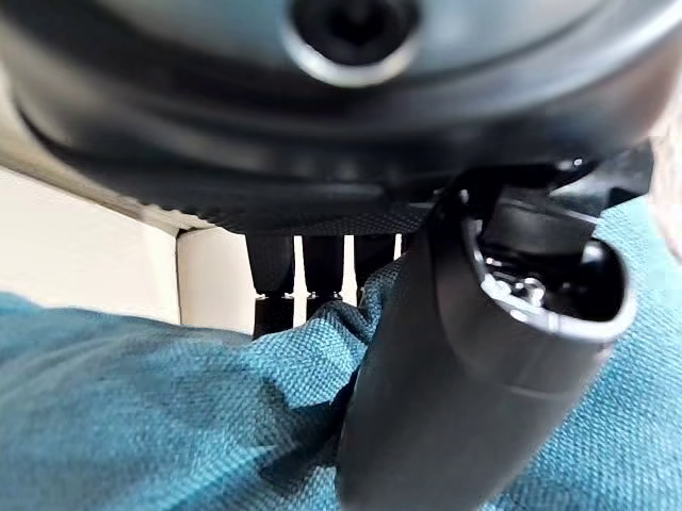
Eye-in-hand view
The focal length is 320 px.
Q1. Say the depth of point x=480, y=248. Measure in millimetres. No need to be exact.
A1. 61 mm

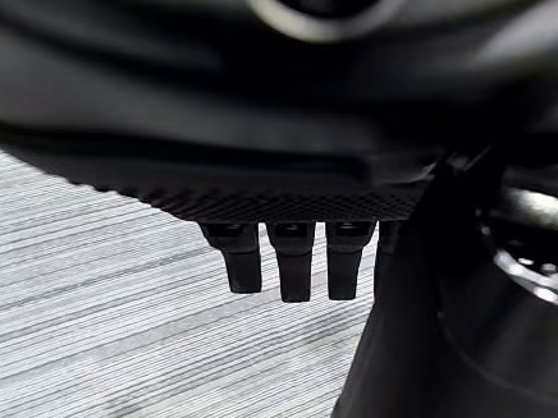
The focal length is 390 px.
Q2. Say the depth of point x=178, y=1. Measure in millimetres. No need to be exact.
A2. 49 mm

